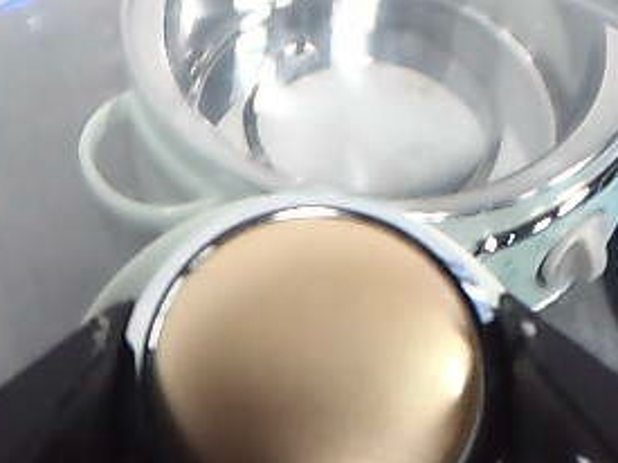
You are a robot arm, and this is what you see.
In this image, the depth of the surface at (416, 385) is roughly 0.112 meters.
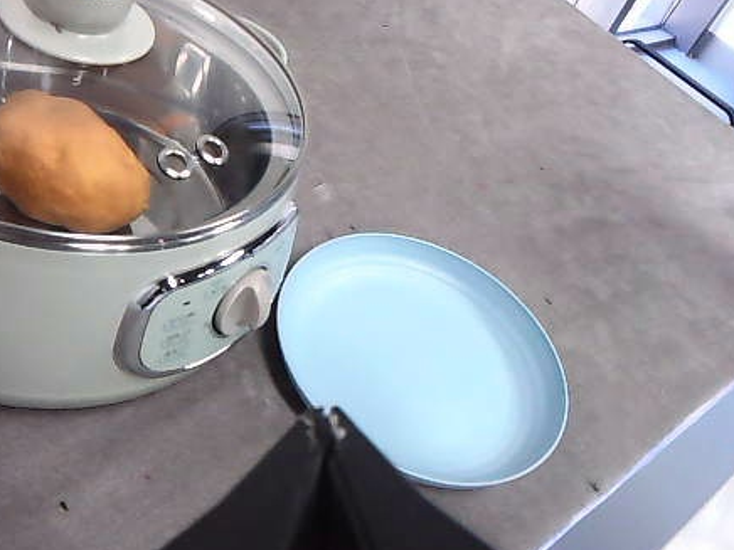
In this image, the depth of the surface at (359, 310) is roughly 0.518 meters.
